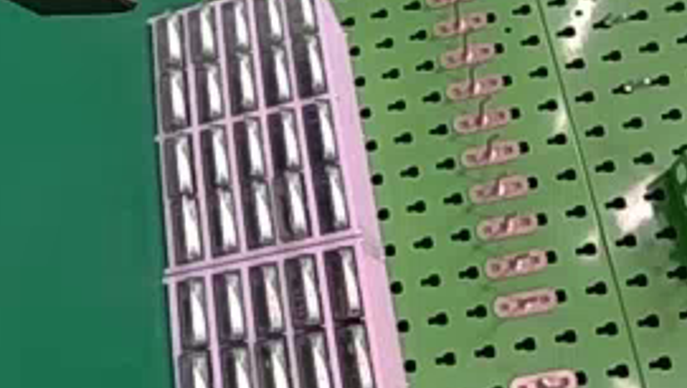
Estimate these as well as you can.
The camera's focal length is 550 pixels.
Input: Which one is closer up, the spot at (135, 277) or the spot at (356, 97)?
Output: Looks like the spot at (135, 277).
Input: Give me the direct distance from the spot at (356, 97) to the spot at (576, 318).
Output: Estimated: 417 mm.
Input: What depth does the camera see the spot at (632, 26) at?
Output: Around 711 mm.
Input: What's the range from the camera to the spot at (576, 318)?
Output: Close to 639 mm.
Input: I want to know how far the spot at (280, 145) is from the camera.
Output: The depth is 628 mm.
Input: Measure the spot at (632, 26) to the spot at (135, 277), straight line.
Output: Around 691 mm.
